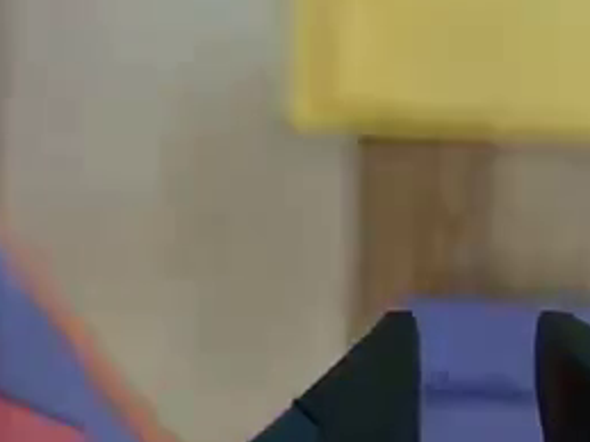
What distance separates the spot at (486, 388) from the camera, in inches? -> around 6.0 in
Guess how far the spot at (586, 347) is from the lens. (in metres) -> around 0.086 m
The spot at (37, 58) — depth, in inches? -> around 5.7 in
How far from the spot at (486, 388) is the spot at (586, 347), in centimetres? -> around 7.0 cm
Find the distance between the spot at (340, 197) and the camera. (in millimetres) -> around 149 mm
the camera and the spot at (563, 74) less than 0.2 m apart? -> yep
